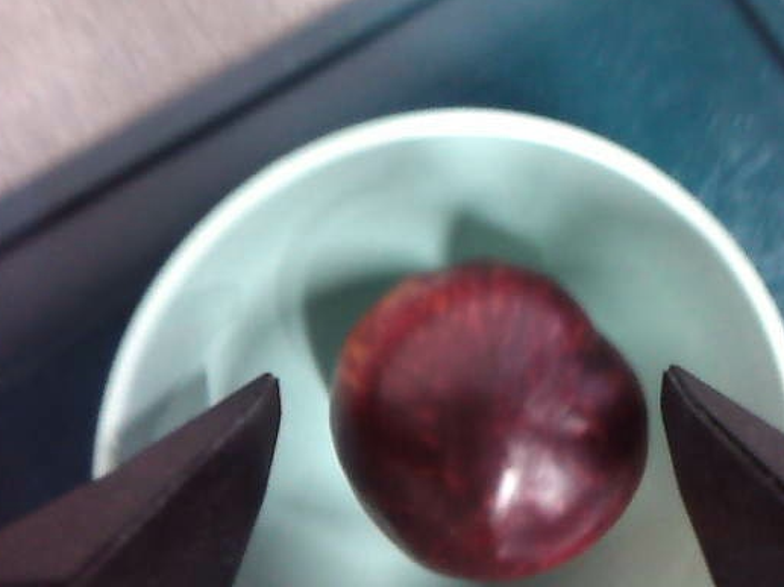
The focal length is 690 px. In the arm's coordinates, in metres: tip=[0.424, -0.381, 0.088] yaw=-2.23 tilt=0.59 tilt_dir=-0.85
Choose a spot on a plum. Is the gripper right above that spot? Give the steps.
Plum: pixel (492, 439)
Spot straight below the gripper: (479, 389)
Gap right in the image ~ 0.001 m
Gap up in the image ~ -0.007 m
Image right, in the arm's axes = (cos(yaw), sin(yaw)) = (cos(-2.23), sin(-2.23)) = (-0.612, -0.790)
Image up, in the arm's axes = (-sin(yaw), cos(yaw)) = (0.790, -0.612)
Move = gap right * image right + gap up * image up = 0.001 * (-0.612, -0.790) + (-0.007) * (0.790, -0.612) = (-0.006, 0.003) m
New position = tip + move = (0.424, -0.381) + (-0.006, 0.003) = (0.418, -0.378) m
Length of the move = sqrt((-0.006)**2 + 0.003**2) = 0.007 m
Lined up (within 0.02 m)? 0.007 < 0.02, so yes
